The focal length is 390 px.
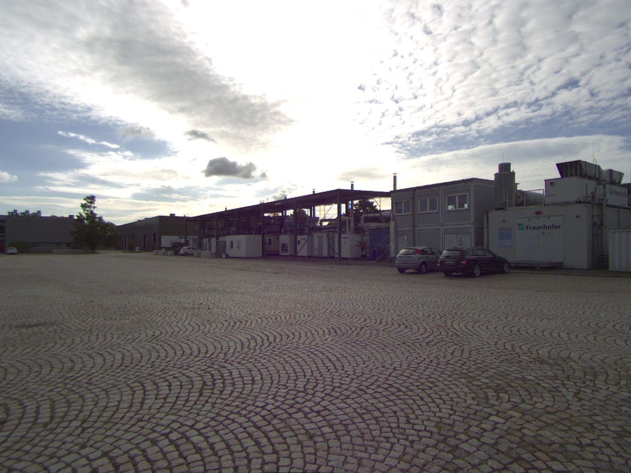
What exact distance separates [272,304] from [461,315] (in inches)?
153

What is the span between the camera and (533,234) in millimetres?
23762

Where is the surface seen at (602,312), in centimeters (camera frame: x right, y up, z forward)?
(589, -150, 817)

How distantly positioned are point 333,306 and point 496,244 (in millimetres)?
20681

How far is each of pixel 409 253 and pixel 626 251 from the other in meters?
10.7

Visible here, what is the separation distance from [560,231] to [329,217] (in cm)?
2829

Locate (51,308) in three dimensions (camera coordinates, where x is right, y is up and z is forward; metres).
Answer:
(-5.77, -1.51, 8.29)

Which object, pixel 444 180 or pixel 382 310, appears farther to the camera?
pixel 444 180

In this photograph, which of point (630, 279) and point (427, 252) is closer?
point (630, 279)

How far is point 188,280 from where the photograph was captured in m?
15.1

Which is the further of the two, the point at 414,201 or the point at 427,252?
the point at 414,201

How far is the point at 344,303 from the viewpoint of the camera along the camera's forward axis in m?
8.65

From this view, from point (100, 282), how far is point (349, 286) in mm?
9148

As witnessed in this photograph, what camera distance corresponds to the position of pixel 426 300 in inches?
373

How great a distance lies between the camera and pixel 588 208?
73.1ft

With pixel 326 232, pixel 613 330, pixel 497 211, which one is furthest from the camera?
pixel 326 232

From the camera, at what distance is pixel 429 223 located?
2955 centimetres

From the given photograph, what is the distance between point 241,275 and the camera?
18.2 metres

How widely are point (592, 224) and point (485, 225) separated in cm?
577

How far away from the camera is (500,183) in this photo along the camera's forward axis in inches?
1008

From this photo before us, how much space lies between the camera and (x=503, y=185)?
83.7 feet

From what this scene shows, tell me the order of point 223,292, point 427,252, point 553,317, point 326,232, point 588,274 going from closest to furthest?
point 553,317 < point 223,292 < point 588,274 < point 427,252 < point 326,232

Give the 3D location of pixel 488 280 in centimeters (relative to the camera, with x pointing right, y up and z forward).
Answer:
(729, -179, 1663)
